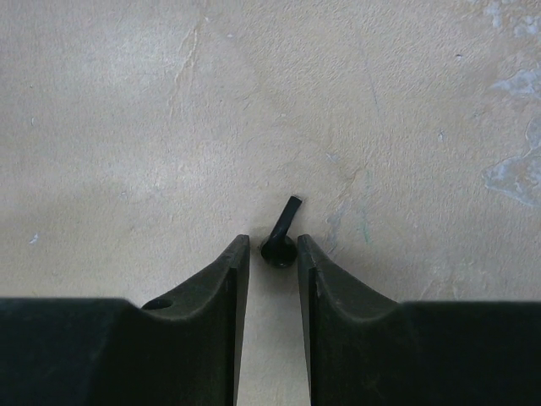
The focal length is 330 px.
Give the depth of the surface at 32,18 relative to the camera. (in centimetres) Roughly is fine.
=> Its depth is about 15 cm.
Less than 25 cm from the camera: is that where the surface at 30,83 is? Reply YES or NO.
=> YES
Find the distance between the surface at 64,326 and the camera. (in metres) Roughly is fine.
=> The camera is 0.03 m from the surface at 64,326.
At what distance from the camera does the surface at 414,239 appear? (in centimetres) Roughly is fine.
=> The camera is 15 cm from the surface at 414,239.
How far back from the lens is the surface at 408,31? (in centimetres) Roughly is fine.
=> About 13 cm from the camera.
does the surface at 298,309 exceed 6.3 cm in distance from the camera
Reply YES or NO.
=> YES
